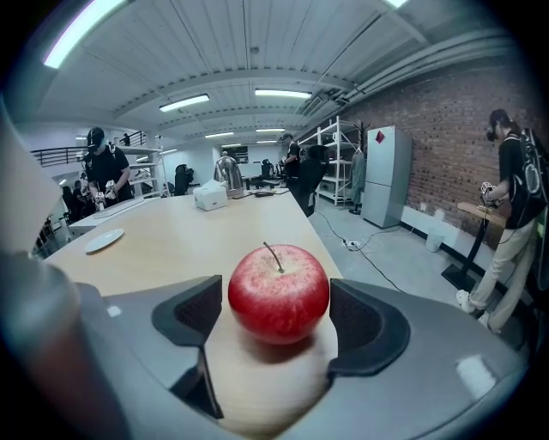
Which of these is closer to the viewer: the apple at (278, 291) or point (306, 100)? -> apple at (278, 291)
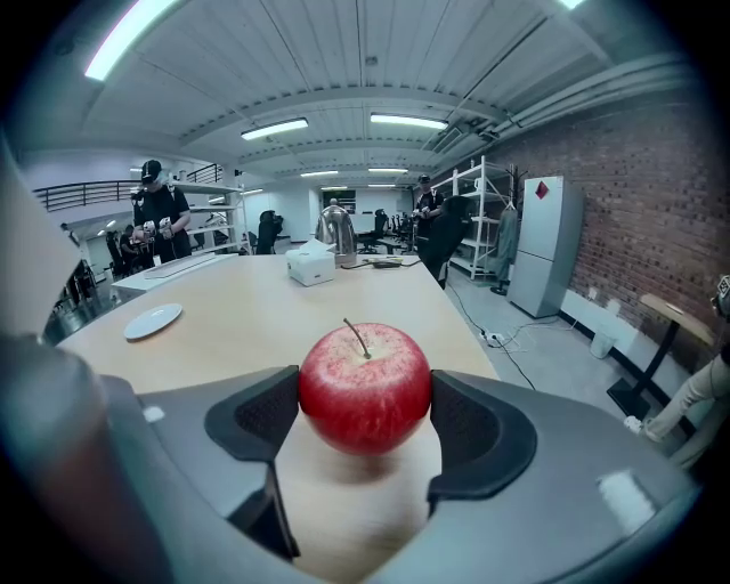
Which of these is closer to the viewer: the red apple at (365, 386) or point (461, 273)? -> red apple at (365, 386)
